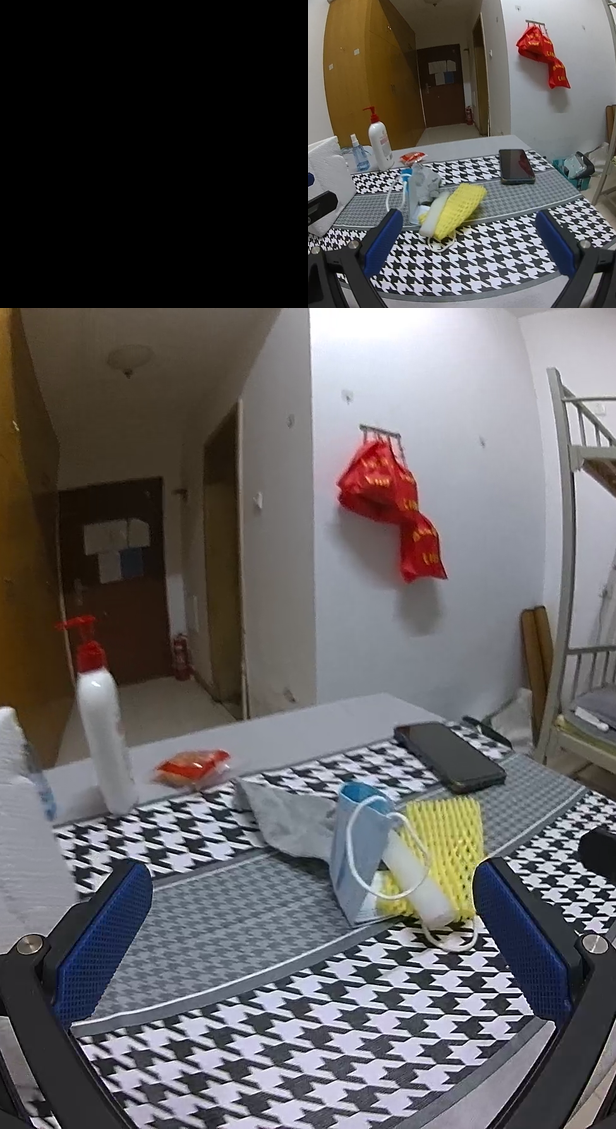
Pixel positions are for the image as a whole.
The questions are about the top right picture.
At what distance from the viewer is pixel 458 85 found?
3640 mm

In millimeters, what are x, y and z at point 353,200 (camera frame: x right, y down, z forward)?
(-279, 112, 325)

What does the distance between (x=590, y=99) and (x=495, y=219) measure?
1.850 meters

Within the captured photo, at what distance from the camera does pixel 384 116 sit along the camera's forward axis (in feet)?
5.328

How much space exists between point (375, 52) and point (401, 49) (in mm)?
1105

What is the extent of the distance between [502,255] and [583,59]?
191.3 cm

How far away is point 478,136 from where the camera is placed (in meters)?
2.994

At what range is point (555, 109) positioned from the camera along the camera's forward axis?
131.4 centimetres

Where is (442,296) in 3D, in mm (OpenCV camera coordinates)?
(-27, 170, 134)

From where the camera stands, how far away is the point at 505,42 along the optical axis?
109.1 centimetres

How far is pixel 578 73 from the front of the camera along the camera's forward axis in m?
1.159

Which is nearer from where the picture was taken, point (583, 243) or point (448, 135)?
point (583, 243)

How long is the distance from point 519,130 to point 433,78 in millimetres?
2945

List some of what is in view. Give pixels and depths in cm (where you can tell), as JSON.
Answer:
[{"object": "small blue spray bottle", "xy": [359, 156], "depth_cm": 46.3}, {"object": "grey cloth", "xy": [425, 184], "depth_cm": 34.9}, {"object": "white foam box", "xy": [323, 179]}, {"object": "black phone", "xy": [516, 166], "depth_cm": 37.3}, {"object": "white pump bottle", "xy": [379, 145], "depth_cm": 42.1}, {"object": "blue face mask", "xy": [406, 173], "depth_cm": 23.3}]

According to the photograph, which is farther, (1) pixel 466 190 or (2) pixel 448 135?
(2) pixel 448 135

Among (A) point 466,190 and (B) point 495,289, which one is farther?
(A) point 466,190

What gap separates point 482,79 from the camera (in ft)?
8.463

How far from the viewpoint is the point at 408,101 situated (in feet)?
8.588
